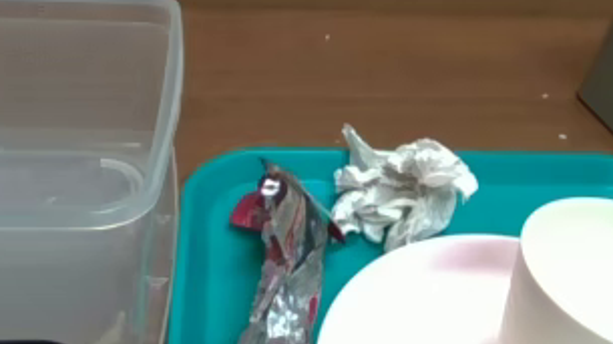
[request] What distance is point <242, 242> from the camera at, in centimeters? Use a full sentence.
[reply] Seen from the camera, point <242, 242> lies at a depth of 34.7 cm.
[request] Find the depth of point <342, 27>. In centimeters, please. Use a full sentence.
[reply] Relative to the camera, point <342, 27> sits at a depth of 59.0 cm.
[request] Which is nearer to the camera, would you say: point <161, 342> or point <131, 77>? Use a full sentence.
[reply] In this photo, of point <161, 342> and point <131, 77>, the one closer to the camera is point <161, 342>.
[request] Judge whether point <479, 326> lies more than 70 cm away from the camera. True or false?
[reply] False
